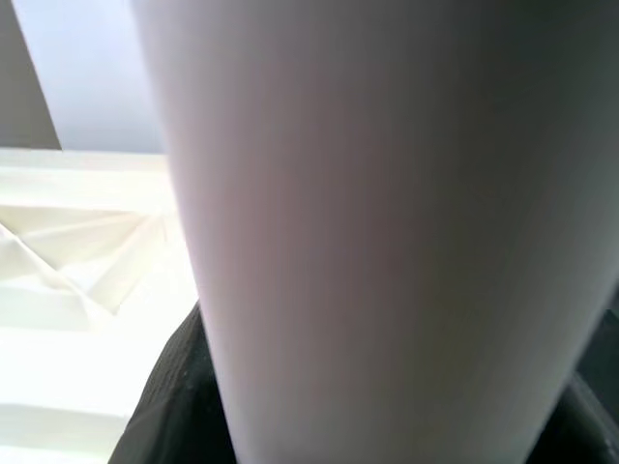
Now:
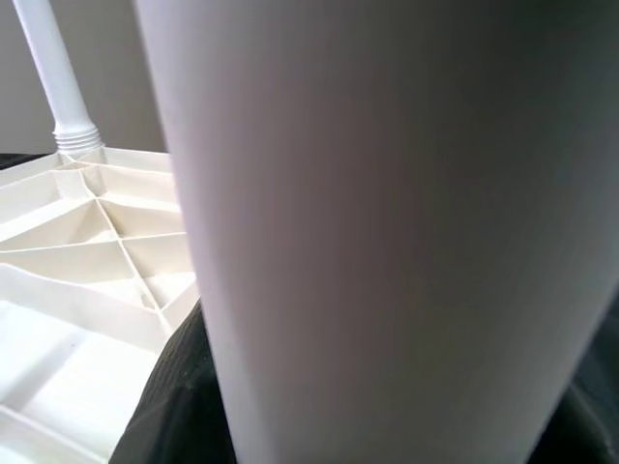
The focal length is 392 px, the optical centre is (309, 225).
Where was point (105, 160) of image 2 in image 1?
out of view
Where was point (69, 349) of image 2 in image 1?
out of view
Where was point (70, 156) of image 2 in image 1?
out of view
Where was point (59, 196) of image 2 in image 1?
out of view
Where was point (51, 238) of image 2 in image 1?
out of view
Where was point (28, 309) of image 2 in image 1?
out of view
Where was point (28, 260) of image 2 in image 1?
out of view
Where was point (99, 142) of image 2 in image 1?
out of view
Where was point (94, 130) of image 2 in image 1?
out of view
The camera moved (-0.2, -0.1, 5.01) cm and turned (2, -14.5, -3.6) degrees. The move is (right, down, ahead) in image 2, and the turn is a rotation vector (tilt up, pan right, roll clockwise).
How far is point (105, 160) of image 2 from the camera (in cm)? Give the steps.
Same point in image 1: out of view, so can't triangulate
Depth ≈ 42.7 cm
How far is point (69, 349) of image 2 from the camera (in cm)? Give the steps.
Same point in image 1: out of view, so can't triangulate
Depth ≈ 19.9 cm
